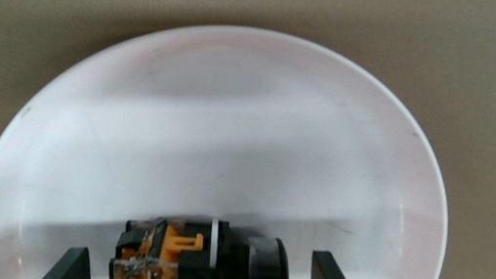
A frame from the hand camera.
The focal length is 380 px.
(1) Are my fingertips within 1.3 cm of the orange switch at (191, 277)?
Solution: no
